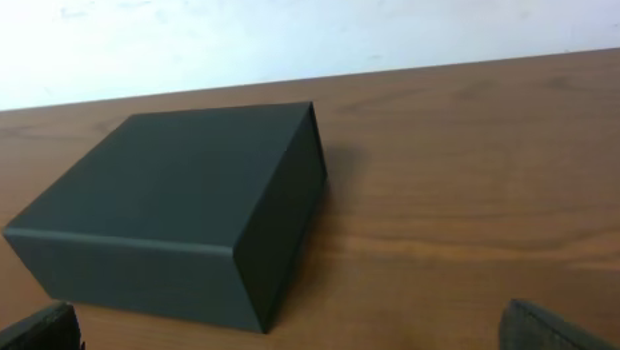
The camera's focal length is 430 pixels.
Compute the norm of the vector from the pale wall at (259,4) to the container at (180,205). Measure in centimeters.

42 cm

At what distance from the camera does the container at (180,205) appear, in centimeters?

29 cm

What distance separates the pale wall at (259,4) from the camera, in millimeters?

618 mm

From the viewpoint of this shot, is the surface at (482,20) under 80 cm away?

yes

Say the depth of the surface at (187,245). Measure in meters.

0.26 m

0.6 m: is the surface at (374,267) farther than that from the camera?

no

